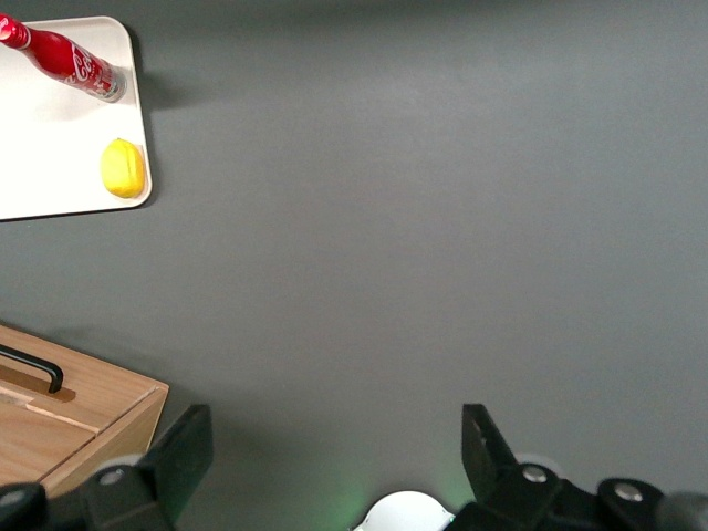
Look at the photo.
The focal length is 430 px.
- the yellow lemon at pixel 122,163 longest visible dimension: 82 millimetres
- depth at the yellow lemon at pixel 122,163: 601 millimetres
